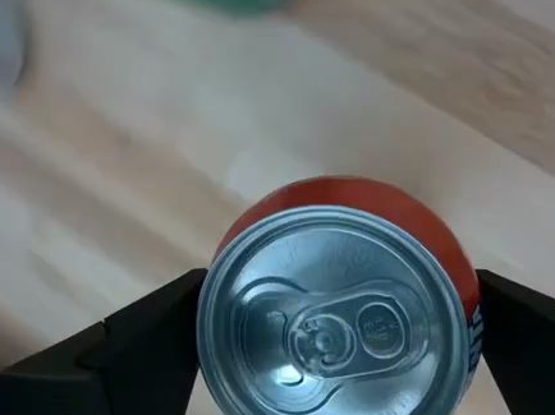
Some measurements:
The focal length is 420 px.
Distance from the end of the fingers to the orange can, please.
2.6 cm.
